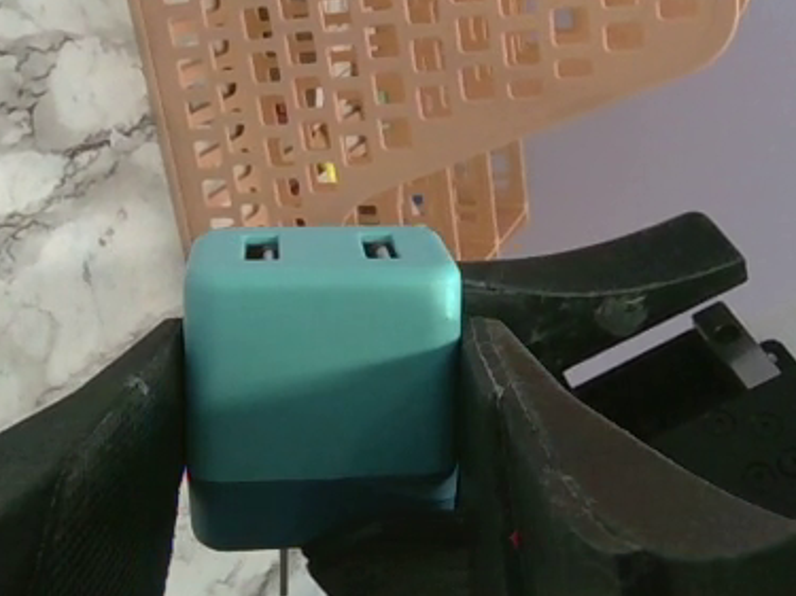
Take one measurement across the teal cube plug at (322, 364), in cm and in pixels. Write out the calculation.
Physical size ≈ 4.5 cm
Endpoints: (322, 228), (322, 533)
Apparent size = 533 - 228 = 305 px
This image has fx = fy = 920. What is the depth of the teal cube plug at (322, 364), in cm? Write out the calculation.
Distance from the camera = focal length · physical size / apparent size = 920 · 4.5 / 305 = 13.6 cm
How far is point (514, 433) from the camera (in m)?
0.096
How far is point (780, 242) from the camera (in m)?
0.706
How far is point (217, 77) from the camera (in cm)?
44.2
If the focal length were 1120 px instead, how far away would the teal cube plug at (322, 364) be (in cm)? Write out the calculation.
Distance from the camera = focal length · physical size / apparent size = 1120 · 4.5 / 305 = 16.5 cm
